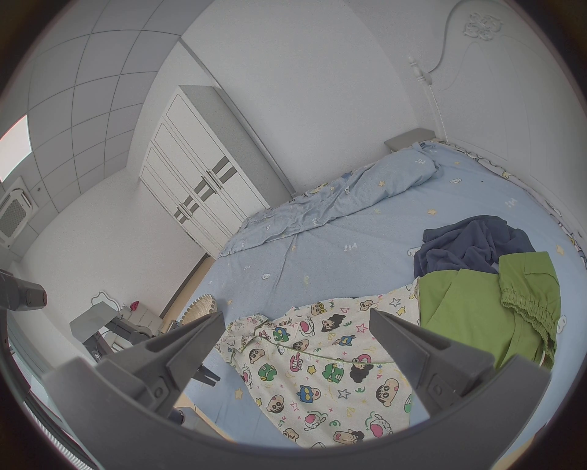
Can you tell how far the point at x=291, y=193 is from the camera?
approximately 6.3 ft

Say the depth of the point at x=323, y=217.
approximately 2.6 ft

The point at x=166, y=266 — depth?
approximately 8.7 ft

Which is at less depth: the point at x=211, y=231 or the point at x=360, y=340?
the point at x=360, y=340

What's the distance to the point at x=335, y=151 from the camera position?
approximately 4.8 ft

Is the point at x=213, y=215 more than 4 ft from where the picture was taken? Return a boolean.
true

